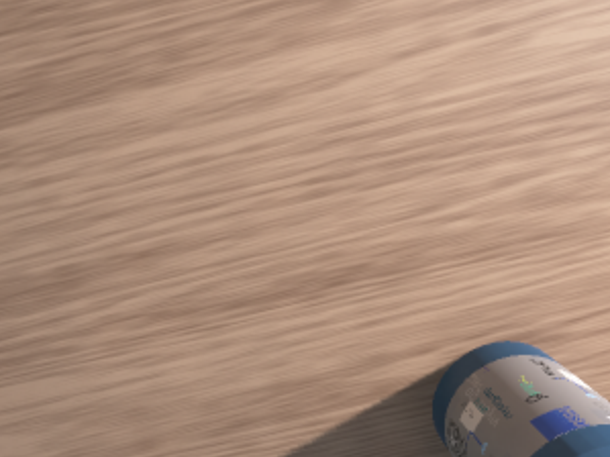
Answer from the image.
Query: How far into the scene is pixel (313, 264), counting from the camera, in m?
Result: 0.277 meters
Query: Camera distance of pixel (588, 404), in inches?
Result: 9.5 inches
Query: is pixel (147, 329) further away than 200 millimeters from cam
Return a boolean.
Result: true
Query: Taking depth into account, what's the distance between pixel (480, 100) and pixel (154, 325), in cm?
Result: 14.7 centimeters
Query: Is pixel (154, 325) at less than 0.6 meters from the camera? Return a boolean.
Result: true
